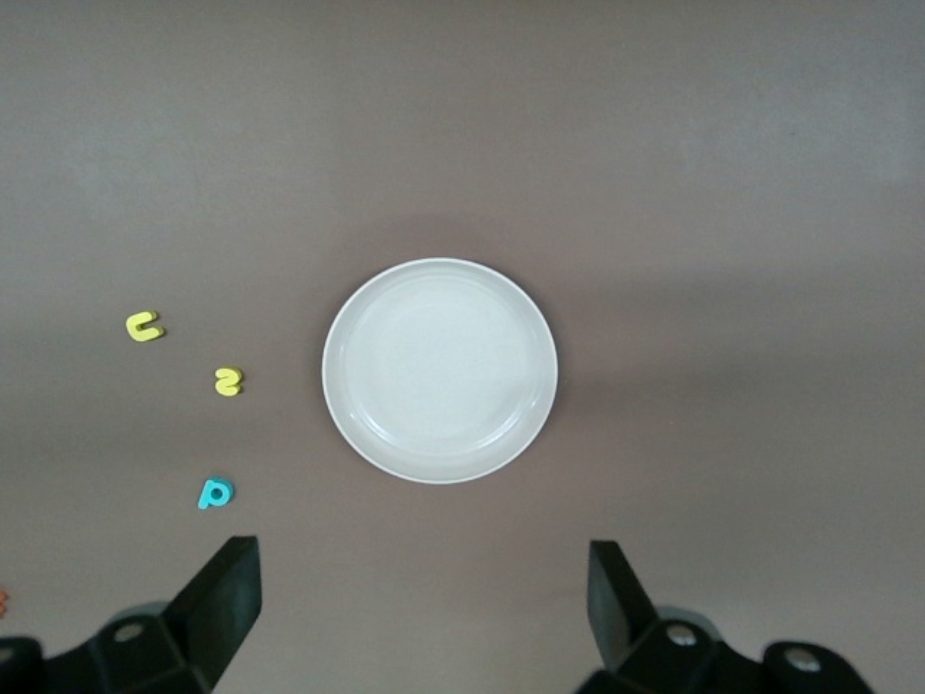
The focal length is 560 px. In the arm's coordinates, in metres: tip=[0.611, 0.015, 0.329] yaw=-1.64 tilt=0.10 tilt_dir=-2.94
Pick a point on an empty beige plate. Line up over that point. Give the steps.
Empty beige plate: pixel (441, 369)
Spot straight below the gripper: (438, 337)
Offset right in the image ≈ 0.001 m
Offset up in the image ≈ -0.029 m
Image right, in the arm's axes = (cos(yaw), sin(yaw)) = (cos(-1.64), sin(-1.64)) = (-0.069, -0.998)
Image up, in the arm's axes = (-sin(yaw), cos(yaw)) = (0.998, -0.069)
Move = offset right × image right + offset up × image up = 0.001 × (-0.069, -0.998) + (-0.029) × (0.998, -0.069) = (-0.029, 0.001) m
Goal = tip + move = (0.611, 0.015) + (-0.029, 0.001) = (0.582, 0.016) m
Distance to move = √((-0.029)² + 0.001²) = 0.029 m
Lined up to begin with (within 0.02 m)? 0.029 ≥ 0.02, so no
